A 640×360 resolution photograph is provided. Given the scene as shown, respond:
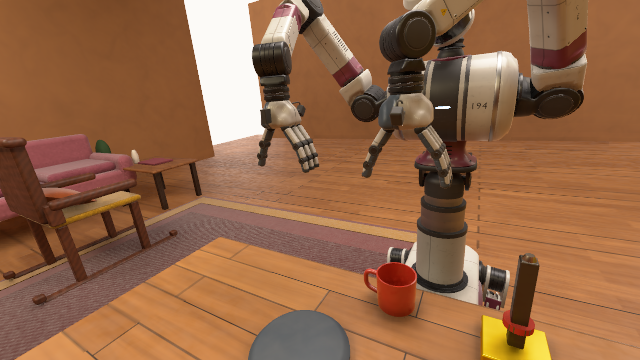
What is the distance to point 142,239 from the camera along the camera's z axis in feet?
7.807

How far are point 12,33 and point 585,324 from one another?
21.089 ft

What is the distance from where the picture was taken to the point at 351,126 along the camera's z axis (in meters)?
7.306

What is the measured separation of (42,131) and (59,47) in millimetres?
1260

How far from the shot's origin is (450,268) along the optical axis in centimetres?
92.4

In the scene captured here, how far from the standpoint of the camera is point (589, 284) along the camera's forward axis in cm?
167.5

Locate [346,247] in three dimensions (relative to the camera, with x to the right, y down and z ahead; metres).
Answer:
(0.213, 0.544, 2.204)

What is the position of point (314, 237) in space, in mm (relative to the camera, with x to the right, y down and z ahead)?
(-49, 510, 2426)

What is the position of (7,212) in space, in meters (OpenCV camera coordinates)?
(-3.095, 0.322, 2.711)

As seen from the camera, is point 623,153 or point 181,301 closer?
point 181,301

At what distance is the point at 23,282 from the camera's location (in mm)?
2117

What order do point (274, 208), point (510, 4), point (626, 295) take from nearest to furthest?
point (626, 295) → point (274, 208) → point (510, 4)

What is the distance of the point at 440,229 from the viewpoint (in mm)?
899

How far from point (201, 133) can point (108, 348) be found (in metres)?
6.230

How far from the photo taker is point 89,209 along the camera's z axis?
2.047m

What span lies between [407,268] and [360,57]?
6.872 metres

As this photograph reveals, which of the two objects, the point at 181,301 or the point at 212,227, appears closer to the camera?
the point at 181,301

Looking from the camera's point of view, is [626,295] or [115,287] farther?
[115,287]

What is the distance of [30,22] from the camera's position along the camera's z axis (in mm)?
3738

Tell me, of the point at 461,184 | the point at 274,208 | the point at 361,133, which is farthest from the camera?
the point at 361,133

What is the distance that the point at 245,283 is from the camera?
72.1 centimetres

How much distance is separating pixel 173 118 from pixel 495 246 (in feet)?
19.193

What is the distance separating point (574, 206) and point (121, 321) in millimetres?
3570
